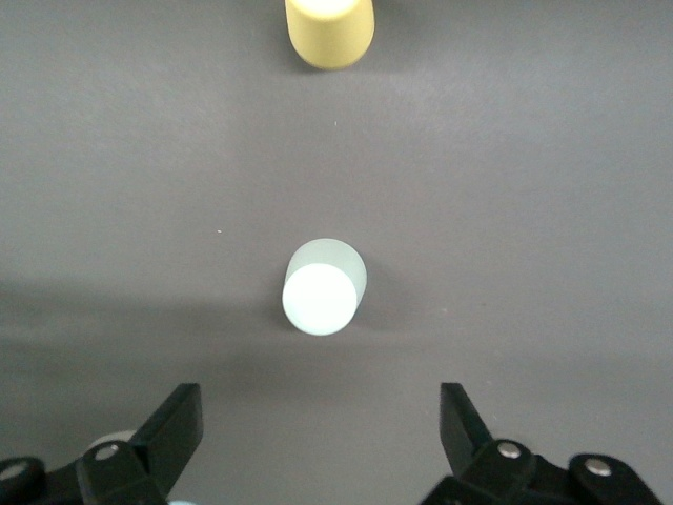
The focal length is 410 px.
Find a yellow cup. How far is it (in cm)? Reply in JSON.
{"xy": [330, 31], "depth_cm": 30.2}
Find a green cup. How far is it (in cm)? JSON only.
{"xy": [324, 285], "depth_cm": 29.7}
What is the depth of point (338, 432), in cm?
41.5
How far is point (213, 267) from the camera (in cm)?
39.3
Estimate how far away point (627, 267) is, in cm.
38.3
